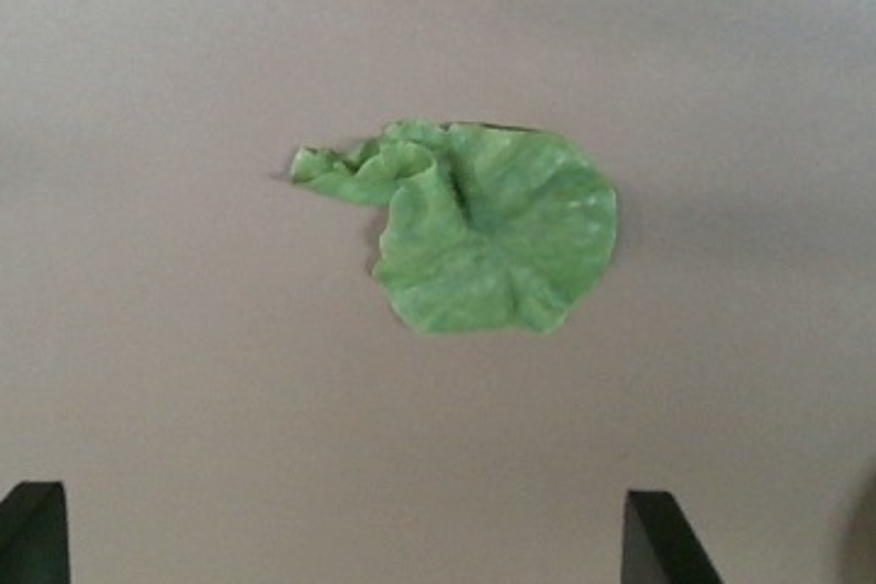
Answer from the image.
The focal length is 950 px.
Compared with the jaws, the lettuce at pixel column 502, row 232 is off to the right.
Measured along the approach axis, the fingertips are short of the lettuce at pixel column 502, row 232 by 11.0 inches.
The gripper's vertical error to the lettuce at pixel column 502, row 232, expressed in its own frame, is 0.5 inches up.
